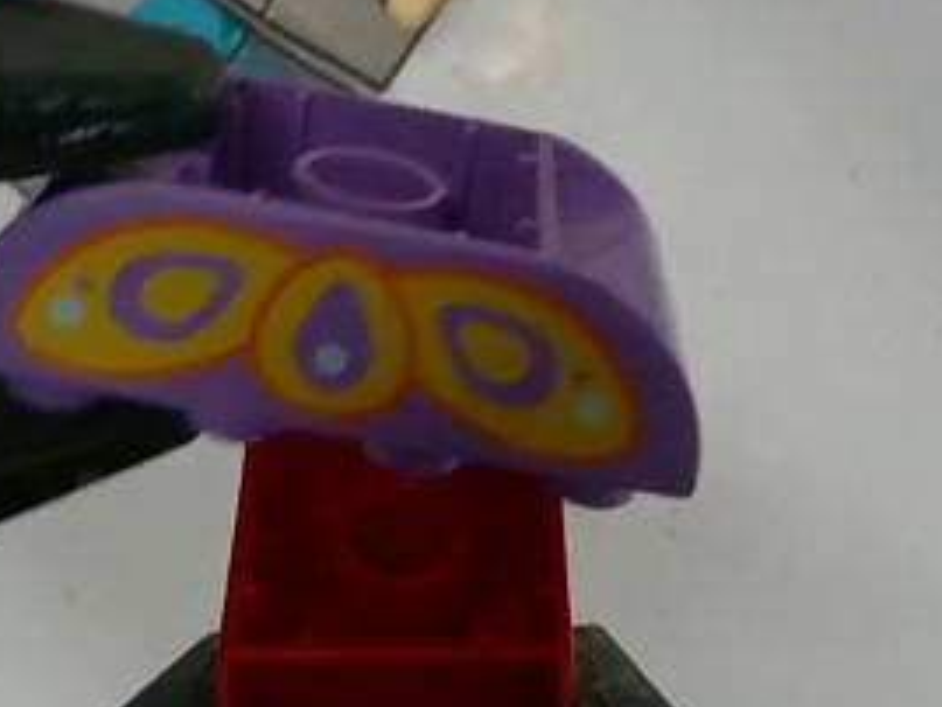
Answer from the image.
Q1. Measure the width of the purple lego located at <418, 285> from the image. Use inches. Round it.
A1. 2 in

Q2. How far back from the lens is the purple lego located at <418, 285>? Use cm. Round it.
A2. 11 cm

